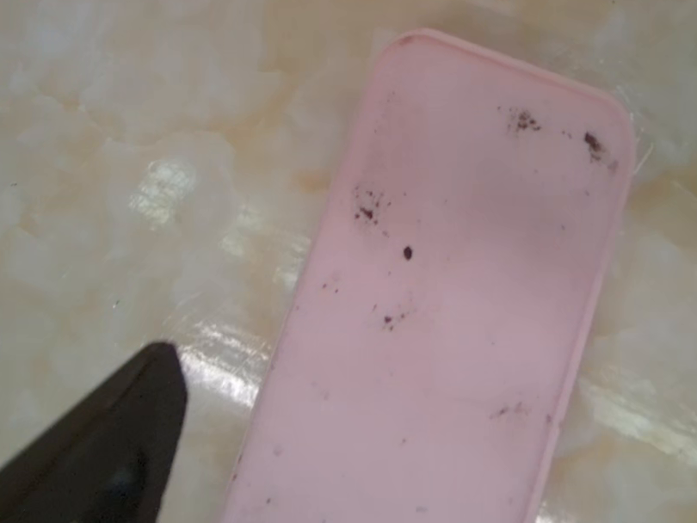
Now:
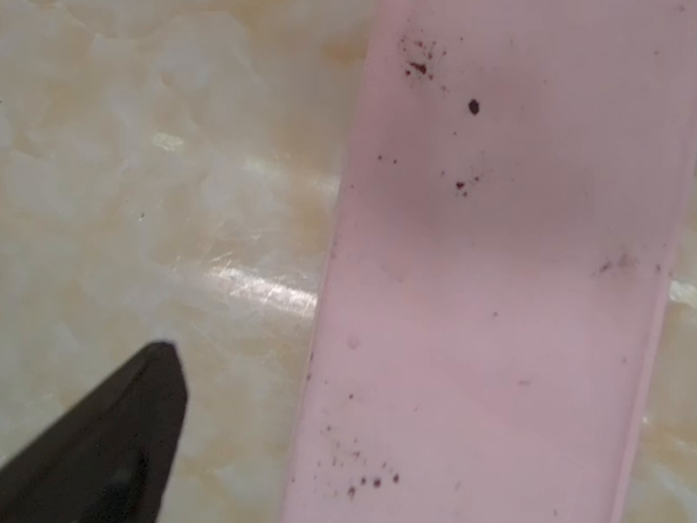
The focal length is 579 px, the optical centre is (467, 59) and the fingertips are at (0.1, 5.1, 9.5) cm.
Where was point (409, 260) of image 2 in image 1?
[336, 380]
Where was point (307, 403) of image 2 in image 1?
[229, 503]
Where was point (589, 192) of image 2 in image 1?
[495, 342]
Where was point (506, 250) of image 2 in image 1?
[419, 383]
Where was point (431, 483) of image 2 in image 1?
out of view
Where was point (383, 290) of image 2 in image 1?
[310, 404]
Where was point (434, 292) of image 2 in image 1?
[353, 413]
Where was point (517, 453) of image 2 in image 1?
out of view
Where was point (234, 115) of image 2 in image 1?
[211, 224]
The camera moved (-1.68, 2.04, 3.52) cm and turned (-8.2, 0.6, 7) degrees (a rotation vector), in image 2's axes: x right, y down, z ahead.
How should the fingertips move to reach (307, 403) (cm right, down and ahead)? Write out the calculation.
In image 1: (229, 503)
Lens distortion: small, but non-square pixels can throw off triangulation
Depth by eye ≈ 15.9 cm
Right of the camera ≈ -4.4 cm
Down from the camera ≈ 8.8 cm
Offset = (right, down, depth) - fingertips = (-4.4, 8.8, 15.9) - (0.1, 5.1, 9.5) = (-4.5, 3.7, 6.4) cm
Between the fingers? no
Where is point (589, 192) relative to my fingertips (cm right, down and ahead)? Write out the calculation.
In image 1: (495, 342)
Lens distortion: small
With the camera's turn undone = (495, 342) rotated by (8.2, -0.6, -7) degrees = (515, 241)
Parallax in x = 515 - 589 = -74 px
Pixels from centre = 515 - 467 = 48 px
Depth = (focal length * move right - pixels from centre * move ahead) / parallax = (579 * (-1.68) - 48 * 3.52) / (-74) = (-972.72 - 168.96) / (-74) = -1141.68 / (-74) = 15.4 cm
Right of the camera ≈ 3.3 cm
Down from the camera ≈ 3.3 cm
Offset = (right, down, depth) - fingertips = (3.3, 3.3, 15.4) - (0.1, 5.1, 9.5) = (3.2, -1.8, 5.9) cm
Between the fingers? no
